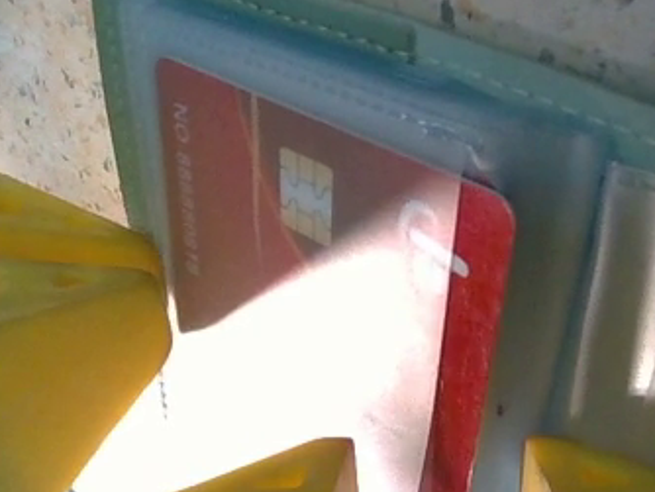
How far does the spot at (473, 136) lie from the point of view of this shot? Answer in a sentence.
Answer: The spot at (473, 136) sits about 7.8 cm away.
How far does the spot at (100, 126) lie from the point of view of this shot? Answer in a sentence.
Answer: The spot at (100, 126) sits about 15.0 cm away.
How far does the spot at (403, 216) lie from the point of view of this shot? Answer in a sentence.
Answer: The spot at (403, 216) sits about 9.0 cm away.
